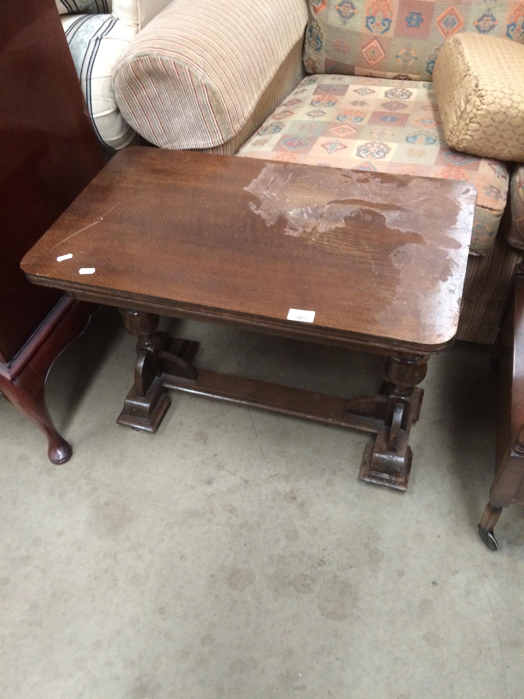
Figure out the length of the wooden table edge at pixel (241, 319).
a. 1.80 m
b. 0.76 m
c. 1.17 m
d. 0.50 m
b.
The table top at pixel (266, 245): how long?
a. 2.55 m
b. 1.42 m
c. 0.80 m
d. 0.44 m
c.
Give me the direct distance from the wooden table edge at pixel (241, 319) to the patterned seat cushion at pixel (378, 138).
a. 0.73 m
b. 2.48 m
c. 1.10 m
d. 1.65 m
a.
